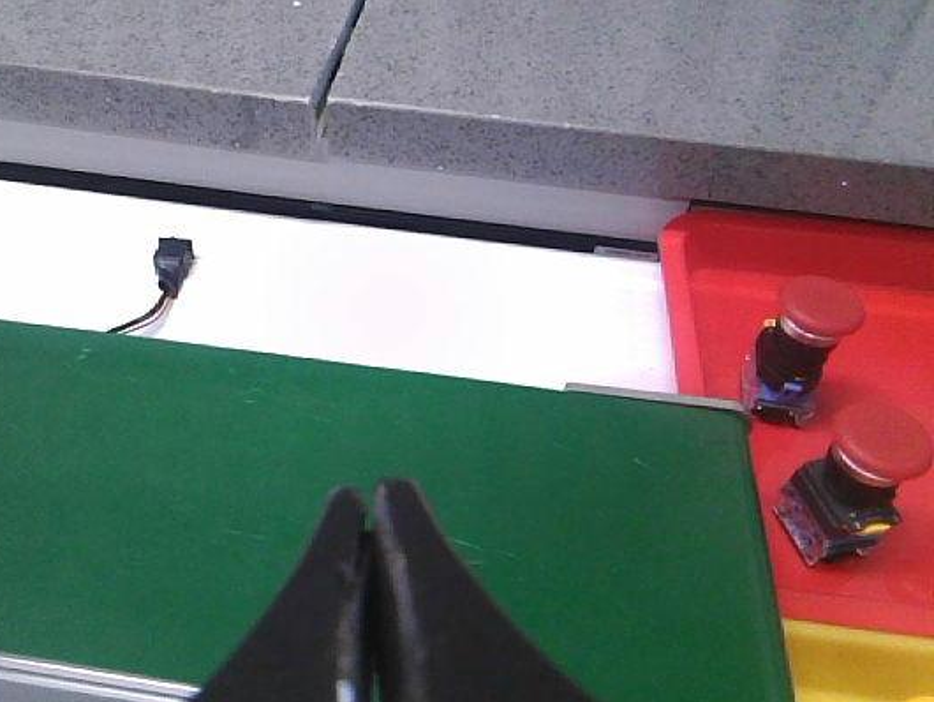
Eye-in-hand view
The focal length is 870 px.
Input: What's the sideways direction that gets the gripper clear of the yellow tray at [853, 672]?
Output: left
Input: Is the red button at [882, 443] to the left of the fingers?
Output: no
Input: quick one: in the image, would the yellow tray at [853, 672] go down or up to get to the red button?
Output: up
